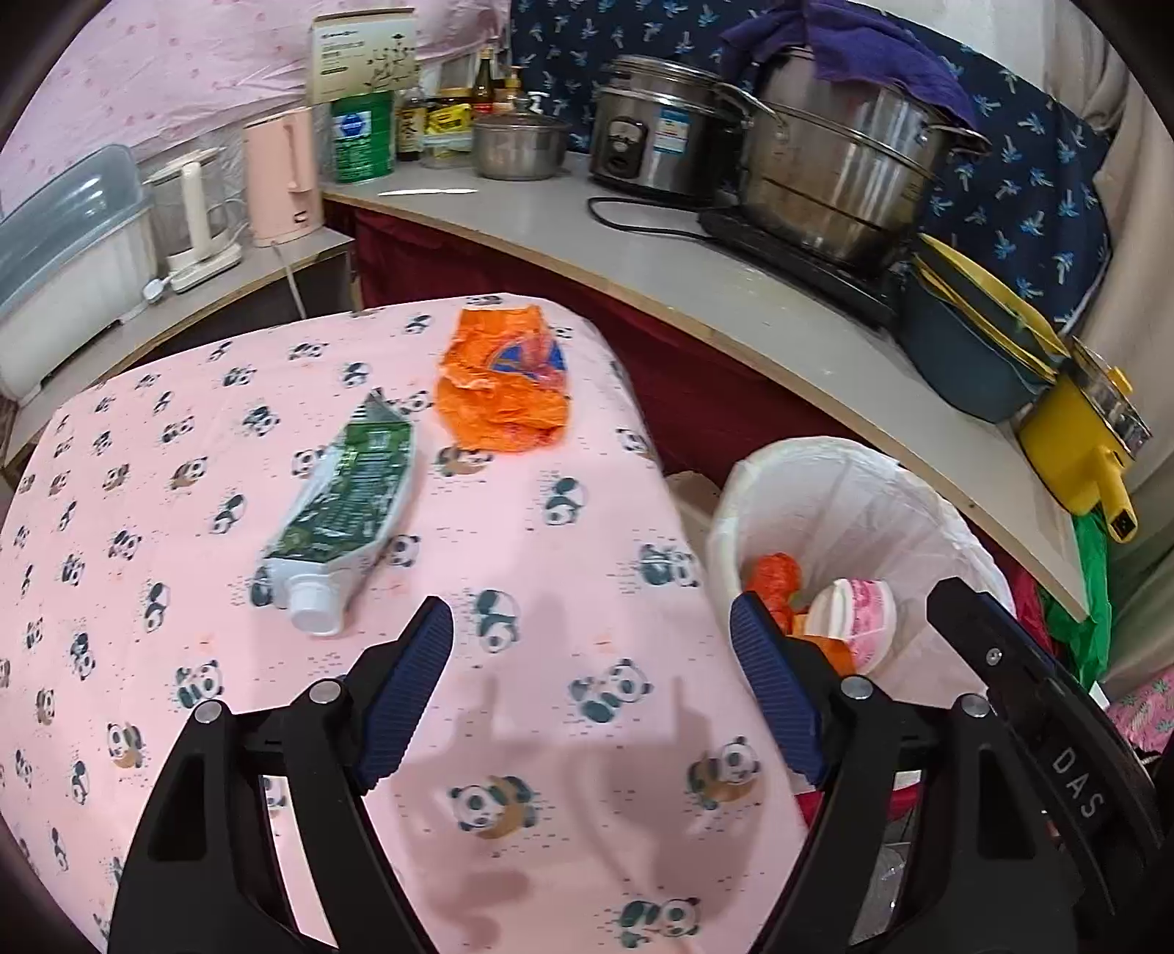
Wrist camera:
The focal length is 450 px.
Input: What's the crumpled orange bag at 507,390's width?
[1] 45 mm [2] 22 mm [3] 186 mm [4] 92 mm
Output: 4
